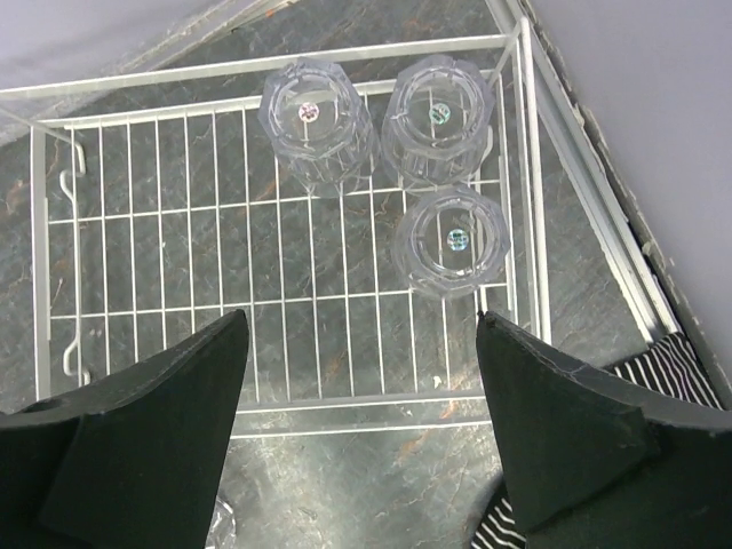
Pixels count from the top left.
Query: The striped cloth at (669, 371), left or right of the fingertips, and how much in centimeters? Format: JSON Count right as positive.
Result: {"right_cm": 27.2}
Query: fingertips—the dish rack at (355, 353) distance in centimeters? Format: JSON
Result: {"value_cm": 27.0}
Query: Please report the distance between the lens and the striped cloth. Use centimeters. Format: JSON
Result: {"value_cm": 39.3}
